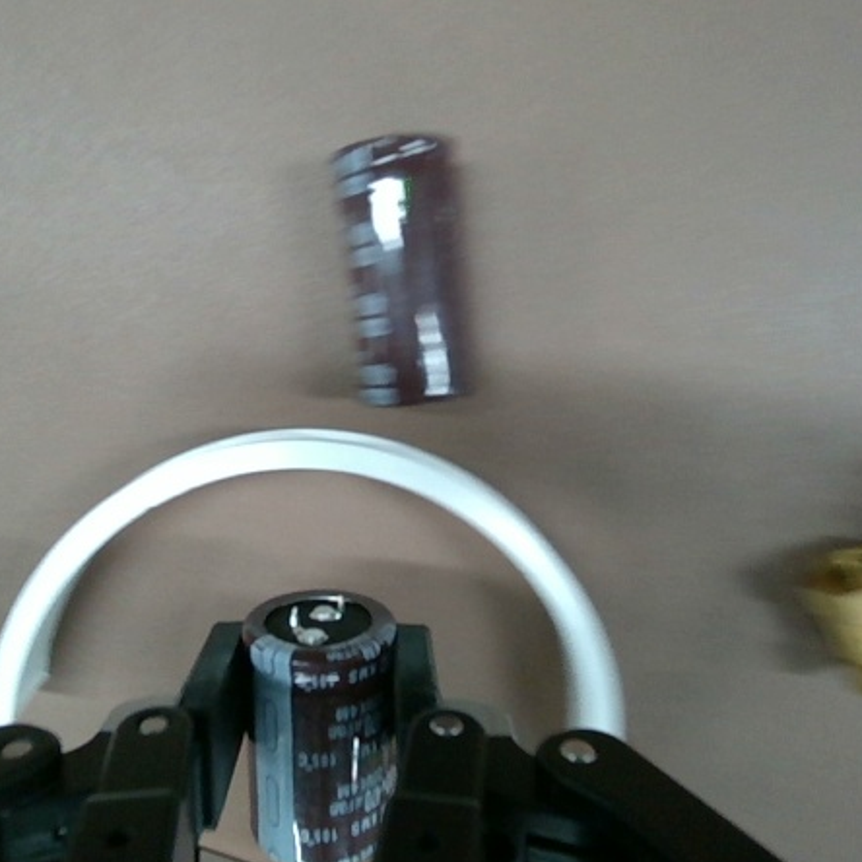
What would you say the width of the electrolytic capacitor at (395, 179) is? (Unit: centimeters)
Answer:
Close to 2.6 centimeters.
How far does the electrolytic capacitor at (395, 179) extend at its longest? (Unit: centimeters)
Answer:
Probably 6.1 centimeters.
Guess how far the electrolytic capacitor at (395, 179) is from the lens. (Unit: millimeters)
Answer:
It's roughly 172 millimeters from the lens.
